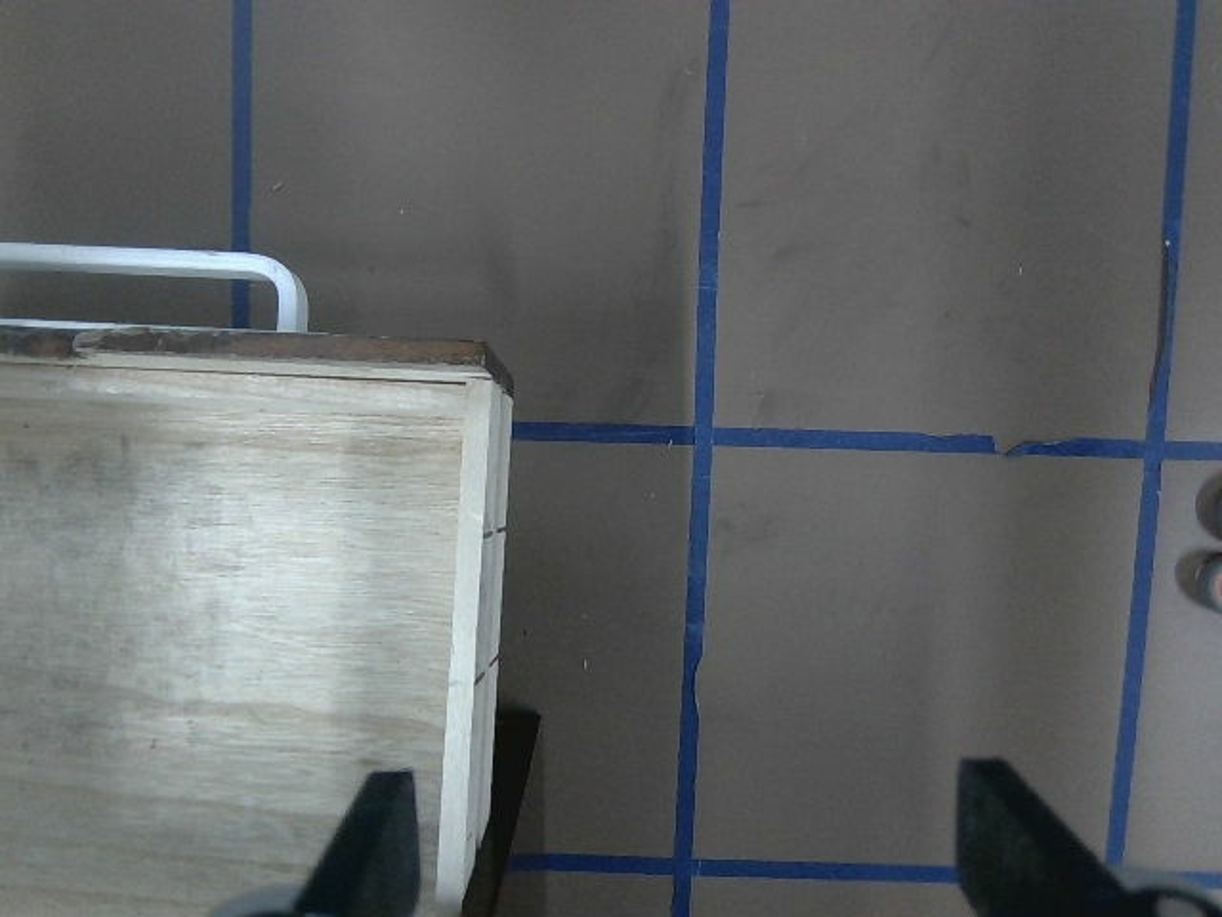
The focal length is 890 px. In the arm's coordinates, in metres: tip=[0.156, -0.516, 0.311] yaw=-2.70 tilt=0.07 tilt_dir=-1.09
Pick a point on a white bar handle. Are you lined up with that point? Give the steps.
White bar handle: pixel (20, 256)
Where the gripper would land: (644, 550)
Gap right in the image ≈ -0.235 m
Gap up in the image ≈ 0.134 m
Image right, in the arm's axes = (cos(yaw), sin(yaw)) = (cos(-2.70), sin(-2.70)) = (-0.904, -0.427)
Image up, in the arm's axes = (-sin(yaw), cos(yaw)) = (0.427, -0.904)
Move = gap right × image right + gap up × image up = -0.235 × (-0.904, -0.427) + 0.134 × (0.427, -0.904) = (0.270, -0.021) m
New position = tip + move = (0.156, -0.516) + (0.270, -0.021) = (0.426, -0.537) m
Length of the move = √(0.270² + (-0.021)²) = 0.271 m
Lined up (within 0.02 m)? 0.271 ≥ 0.02, so no
